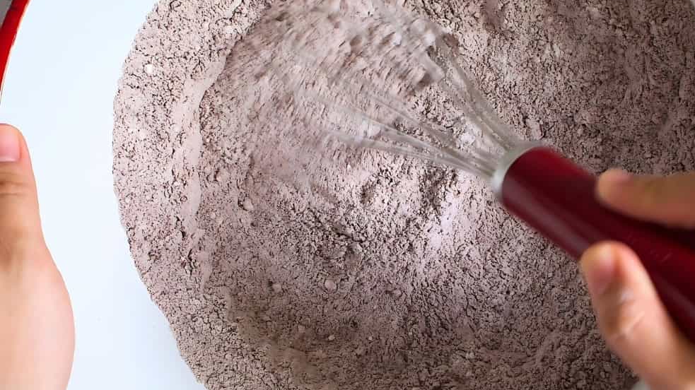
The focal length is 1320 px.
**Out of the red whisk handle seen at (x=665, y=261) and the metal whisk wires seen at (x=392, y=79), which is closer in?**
red whisk handle

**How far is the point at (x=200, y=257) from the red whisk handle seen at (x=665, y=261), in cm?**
22.5

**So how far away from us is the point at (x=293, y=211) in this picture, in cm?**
55.1

